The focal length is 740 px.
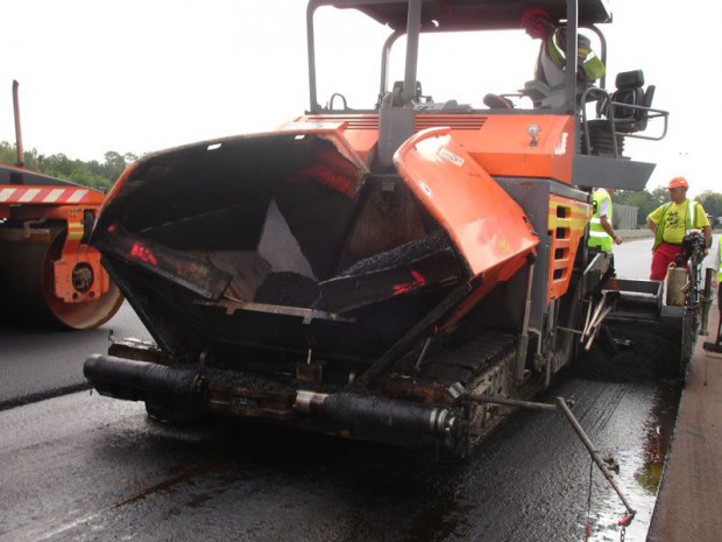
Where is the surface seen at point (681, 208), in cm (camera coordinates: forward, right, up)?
(723, 312, 61)

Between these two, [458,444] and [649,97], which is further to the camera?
[649,97]

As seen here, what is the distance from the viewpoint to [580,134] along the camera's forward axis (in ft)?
14.9

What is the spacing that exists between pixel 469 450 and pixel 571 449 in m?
1.17

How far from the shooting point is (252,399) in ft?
11.0

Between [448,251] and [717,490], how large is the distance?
1820mm

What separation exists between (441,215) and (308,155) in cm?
111

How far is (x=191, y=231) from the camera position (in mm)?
3879

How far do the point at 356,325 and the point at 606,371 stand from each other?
10.5 ft

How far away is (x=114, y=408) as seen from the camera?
448 centimetres

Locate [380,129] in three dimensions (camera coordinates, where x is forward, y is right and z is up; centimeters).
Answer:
(376, 10, 71)

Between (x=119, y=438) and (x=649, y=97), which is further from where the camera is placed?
(x=649, y=97)

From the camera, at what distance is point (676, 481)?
11.9 feet

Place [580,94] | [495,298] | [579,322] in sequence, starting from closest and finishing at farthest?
[495,298] → [580,94] → [579,322]

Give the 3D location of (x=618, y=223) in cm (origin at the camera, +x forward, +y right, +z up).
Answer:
(3988, 1383, 256)

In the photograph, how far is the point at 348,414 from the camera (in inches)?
123

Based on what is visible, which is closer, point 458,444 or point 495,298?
point 458,444

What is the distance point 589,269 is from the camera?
5.25 meters

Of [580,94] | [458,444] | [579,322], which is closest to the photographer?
[458,444]

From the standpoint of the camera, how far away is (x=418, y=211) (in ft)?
12.4

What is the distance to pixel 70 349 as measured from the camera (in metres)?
6.07

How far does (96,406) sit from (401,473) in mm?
2050

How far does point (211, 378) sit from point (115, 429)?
937 mm
